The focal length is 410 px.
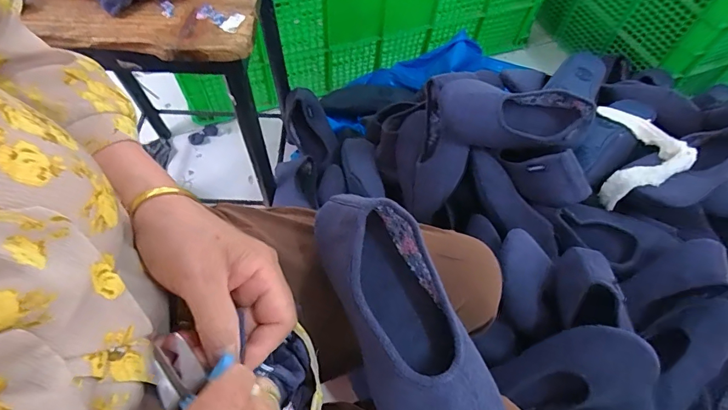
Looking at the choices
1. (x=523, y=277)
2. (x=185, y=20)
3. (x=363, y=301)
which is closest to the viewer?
(x=363, y=301)

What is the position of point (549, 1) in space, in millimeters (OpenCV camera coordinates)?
(539, -589, 1187)

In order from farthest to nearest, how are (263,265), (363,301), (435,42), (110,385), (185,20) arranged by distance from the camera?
1. (435,42)
2. (185,20)
3. (363,301)
4. (263,265)
5. (110,385)

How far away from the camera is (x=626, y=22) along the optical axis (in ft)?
3.556

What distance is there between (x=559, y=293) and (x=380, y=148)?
15.87 inches

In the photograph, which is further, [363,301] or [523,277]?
[523,277]

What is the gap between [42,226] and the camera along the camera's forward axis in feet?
0.554

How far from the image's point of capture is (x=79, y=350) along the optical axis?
0.571 feet

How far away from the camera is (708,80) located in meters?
1.101

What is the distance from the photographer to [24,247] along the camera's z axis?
16.4 centimetres

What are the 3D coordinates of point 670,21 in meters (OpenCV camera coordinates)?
(0.733, -0.439, 0.979)

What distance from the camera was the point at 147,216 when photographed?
25.3 centimetres

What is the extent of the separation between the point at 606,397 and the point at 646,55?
95.2 centimetres

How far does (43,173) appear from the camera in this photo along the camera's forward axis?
0.181 metres

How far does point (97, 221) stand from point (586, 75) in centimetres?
78.6

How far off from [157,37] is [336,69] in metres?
0.715

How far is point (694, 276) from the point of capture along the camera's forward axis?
0.560 metres

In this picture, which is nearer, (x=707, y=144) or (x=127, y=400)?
(x=127, y=400)

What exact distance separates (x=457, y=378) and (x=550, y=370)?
269 mm

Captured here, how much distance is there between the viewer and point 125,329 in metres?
0.195

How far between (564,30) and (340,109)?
2.443 feet

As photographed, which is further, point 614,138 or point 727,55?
point 727,55

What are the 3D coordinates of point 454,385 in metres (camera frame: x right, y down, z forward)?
(0.067, 0.133, 0.300)
